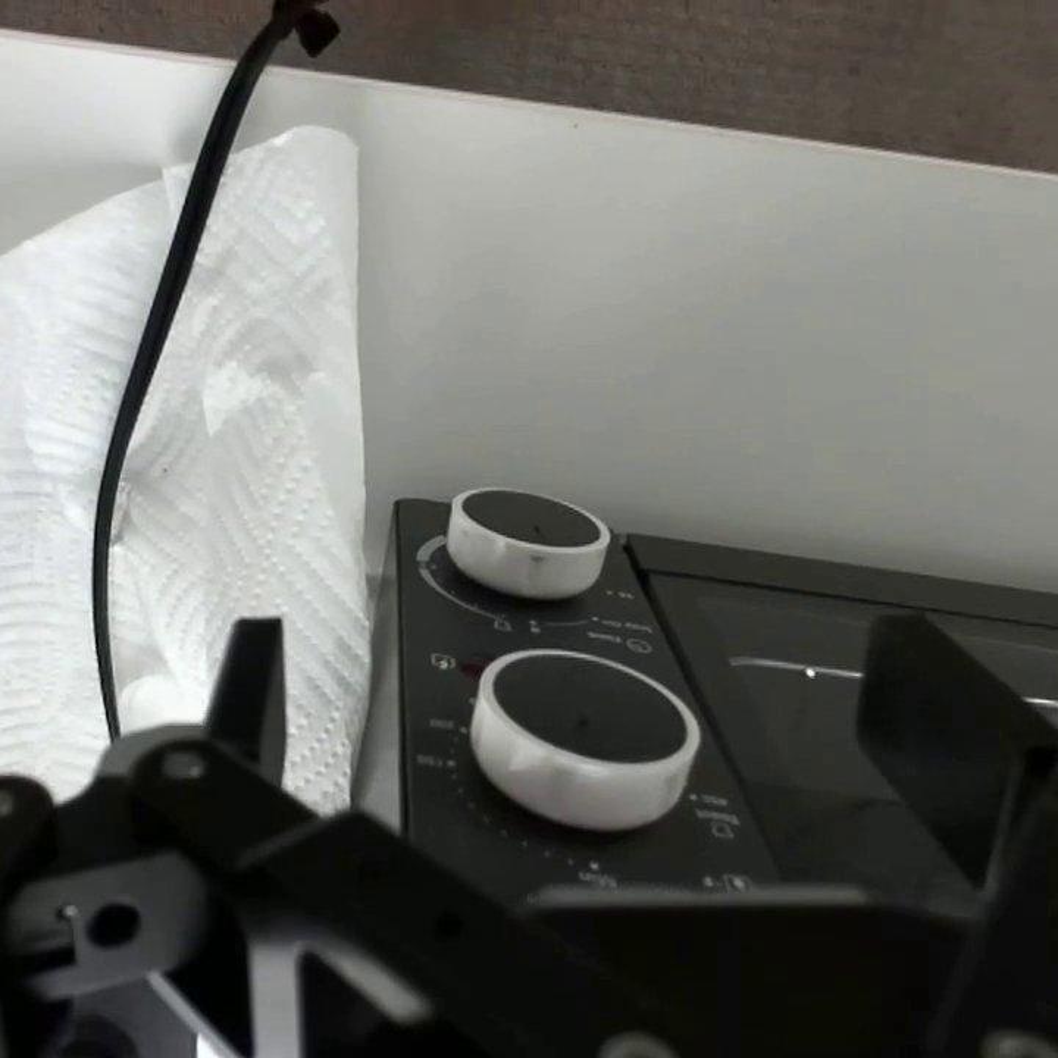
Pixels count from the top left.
the knob near (582, 732) grasp width: 0.04 metres.
